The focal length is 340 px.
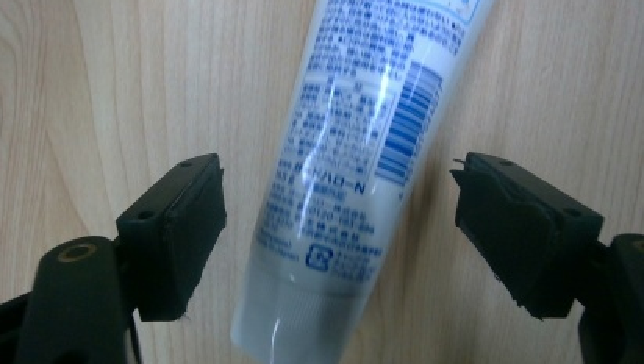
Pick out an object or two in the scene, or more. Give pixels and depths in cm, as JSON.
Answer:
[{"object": "tube", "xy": [355, 144], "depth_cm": 8.9}]

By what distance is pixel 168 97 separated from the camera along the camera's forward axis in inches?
5.13

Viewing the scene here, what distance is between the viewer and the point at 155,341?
0.467ft

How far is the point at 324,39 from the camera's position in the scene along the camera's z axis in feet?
0.31

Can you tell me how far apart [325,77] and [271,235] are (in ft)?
0.15

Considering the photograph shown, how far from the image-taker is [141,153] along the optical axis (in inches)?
5.28

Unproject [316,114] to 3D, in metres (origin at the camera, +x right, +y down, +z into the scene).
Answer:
(-0.002, -0.018, 0.092)

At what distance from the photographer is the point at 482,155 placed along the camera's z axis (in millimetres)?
94

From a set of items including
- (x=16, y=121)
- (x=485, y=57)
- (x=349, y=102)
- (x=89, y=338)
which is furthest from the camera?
(x=16, y=121)

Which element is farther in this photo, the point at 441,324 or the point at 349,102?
the point at 441,324

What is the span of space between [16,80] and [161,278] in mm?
130

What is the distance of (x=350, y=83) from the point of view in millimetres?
90

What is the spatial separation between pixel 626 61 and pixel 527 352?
104 mm

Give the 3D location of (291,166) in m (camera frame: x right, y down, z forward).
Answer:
(-0.009, -0.004, 0.095)

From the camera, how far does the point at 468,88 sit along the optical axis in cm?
11.6

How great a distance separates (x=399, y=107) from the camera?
89 millimetres

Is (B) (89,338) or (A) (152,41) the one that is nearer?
(B) (89,338)

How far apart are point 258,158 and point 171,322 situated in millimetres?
79
